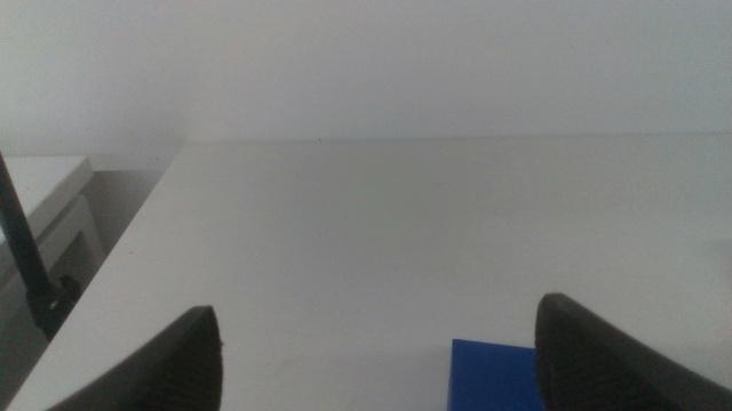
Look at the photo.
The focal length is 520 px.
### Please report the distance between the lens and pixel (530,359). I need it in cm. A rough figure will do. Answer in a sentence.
Pixel (530,359) lies at roughly 25 cm from the camera.

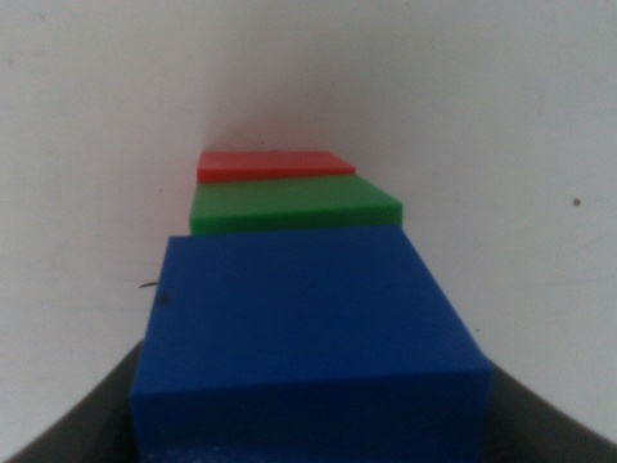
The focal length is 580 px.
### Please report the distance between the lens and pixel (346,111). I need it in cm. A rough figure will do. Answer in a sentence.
Pixel (346,111) lies at roughly 22 cm from the camera.

